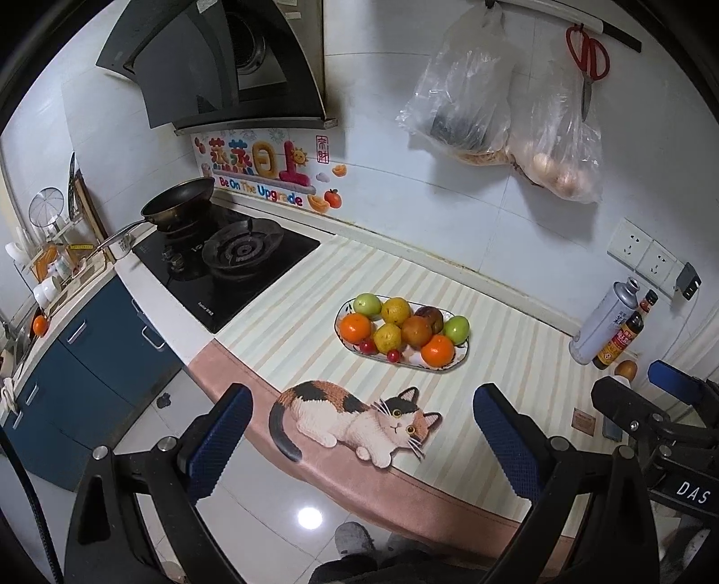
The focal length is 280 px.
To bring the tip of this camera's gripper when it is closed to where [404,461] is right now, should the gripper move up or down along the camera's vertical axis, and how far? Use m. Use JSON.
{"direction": "down", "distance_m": 0.226}

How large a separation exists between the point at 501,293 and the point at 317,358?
0.473 metres

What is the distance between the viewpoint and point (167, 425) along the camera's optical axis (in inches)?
43.35

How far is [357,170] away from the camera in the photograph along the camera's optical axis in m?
0.650

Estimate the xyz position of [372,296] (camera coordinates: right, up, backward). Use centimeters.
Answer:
(2.2, 1.8, -57.1)

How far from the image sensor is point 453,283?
27.27 inches

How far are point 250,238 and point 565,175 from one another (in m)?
0.807

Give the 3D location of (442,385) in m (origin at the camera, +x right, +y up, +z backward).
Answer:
(0.155, -0.154, -0.503)

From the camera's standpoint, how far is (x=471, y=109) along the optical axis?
330 millimetres

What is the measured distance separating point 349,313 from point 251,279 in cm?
29.2

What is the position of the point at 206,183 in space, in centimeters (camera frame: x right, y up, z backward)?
(-59.4, 46.9, -86.5)

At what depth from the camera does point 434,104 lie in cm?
33.9

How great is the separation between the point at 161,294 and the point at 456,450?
835 millimetres

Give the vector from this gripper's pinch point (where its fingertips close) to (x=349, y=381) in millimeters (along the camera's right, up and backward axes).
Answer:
(-22, -109, -379)

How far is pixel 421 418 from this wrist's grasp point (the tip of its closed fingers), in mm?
384

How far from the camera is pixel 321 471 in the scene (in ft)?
1.288

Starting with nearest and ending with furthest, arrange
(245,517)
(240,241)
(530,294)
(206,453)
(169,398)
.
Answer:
(206,453) → (530,294) → (240,241) → (245,517) → (169,398)

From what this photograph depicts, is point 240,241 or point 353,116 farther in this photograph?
point 240,241

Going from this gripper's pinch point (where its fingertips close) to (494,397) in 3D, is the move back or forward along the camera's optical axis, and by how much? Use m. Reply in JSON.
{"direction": "back", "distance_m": 0.033}

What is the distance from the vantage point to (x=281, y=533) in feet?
2.727

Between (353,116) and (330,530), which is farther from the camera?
(330,530)

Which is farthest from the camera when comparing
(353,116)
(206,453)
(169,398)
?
(169,398)

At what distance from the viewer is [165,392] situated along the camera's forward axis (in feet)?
4.011

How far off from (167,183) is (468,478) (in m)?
1.464

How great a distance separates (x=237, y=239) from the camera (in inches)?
30.51

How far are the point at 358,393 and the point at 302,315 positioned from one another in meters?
0.226

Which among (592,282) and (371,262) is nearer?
(592,282)
